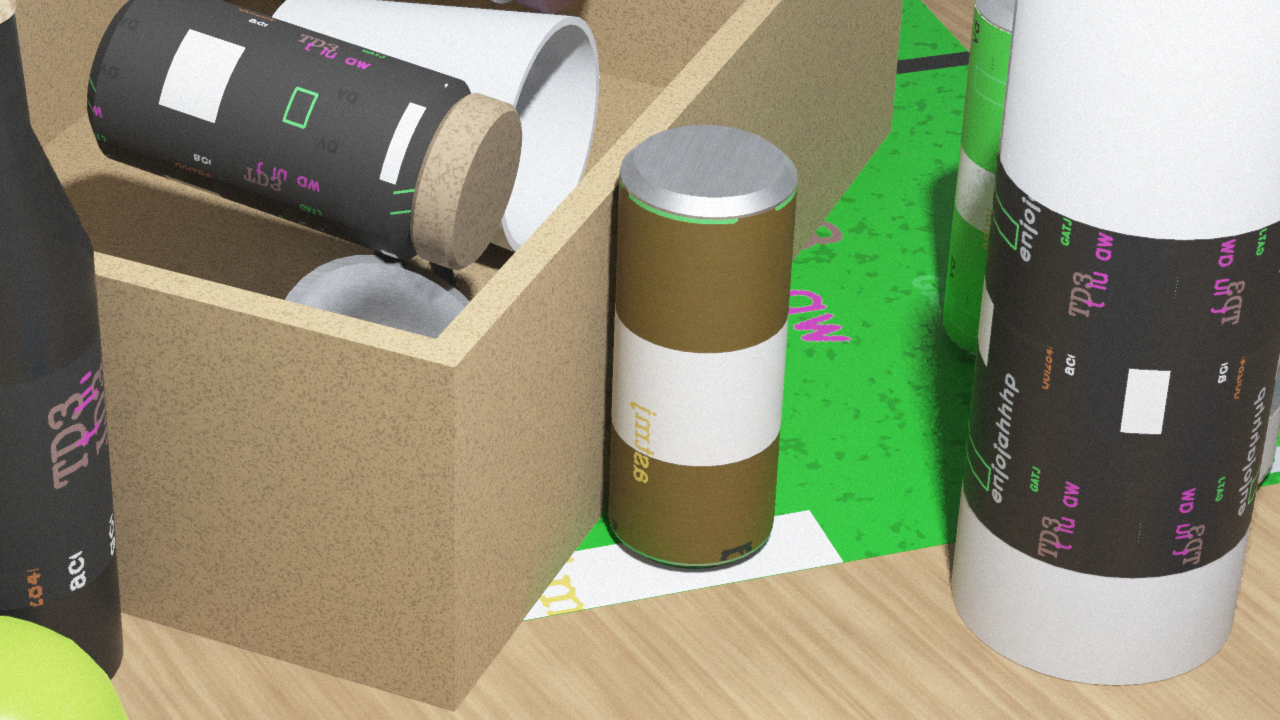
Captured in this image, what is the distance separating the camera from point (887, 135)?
1.195 metres

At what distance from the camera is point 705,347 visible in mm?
898

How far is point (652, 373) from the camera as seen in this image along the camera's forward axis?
909mm

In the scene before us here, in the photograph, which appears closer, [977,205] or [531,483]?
[531,483]

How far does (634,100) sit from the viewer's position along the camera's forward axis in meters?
1.207

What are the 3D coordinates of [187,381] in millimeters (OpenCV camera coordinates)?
(-130, 6, 862)

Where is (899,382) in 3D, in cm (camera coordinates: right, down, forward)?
(9.0, 0.8, 104.3)

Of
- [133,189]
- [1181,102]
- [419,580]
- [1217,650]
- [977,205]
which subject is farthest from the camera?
[133,189]

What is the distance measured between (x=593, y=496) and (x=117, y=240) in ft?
0.798

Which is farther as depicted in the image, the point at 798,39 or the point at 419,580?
the point at 798,39

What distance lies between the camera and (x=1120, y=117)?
806 millimetres

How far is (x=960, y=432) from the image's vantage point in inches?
40.07

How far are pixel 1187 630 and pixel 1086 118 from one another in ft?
0.580

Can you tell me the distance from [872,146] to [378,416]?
38.8 cm

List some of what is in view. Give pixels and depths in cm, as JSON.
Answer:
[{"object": "jar", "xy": [305, 128], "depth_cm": 94.8}]

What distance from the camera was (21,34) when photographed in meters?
1.124

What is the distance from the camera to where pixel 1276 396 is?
0.982 meters

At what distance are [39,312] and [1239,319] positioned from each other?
33.1 centimetres
